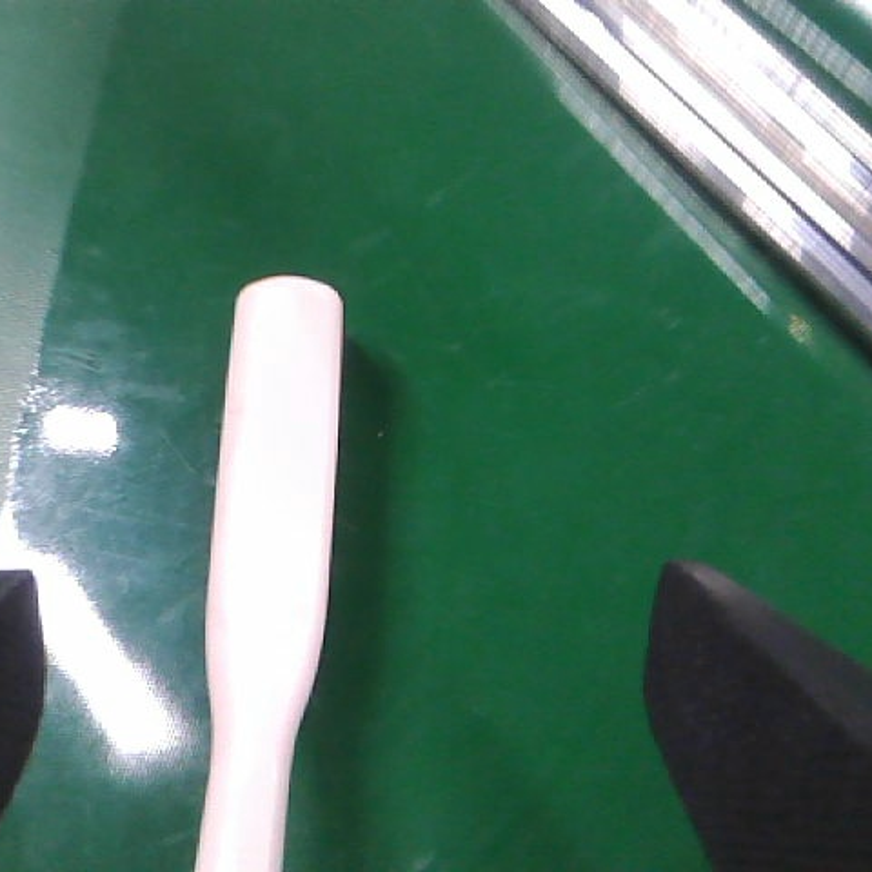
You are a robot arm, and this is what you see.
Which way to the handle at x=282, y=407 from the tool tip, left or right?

left

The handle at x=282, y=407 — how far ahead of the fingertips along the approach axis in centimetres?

17.5

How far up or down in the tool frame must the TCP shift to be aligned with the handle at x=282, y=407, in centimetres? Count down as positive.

3.5

